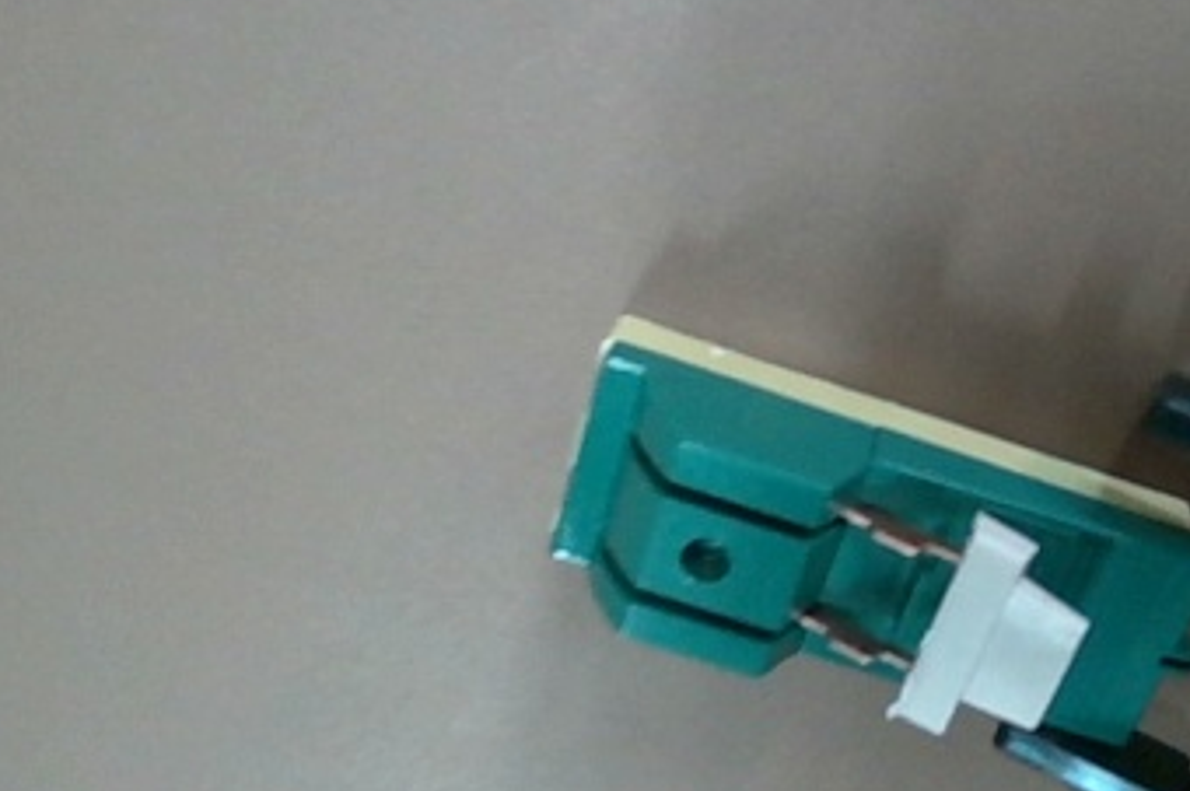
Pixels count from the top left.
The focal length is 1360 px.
How far does the camera sit from the switch near (x=838, y=558), in m?

Approximately 0.245 metres.

How long is the switch near (x=838, y=558) at its longest point, in m?

Approximately 0.119 metres.

How broad is the switch near (x=838, y=558), in m?

Approximately 0.049 metres.

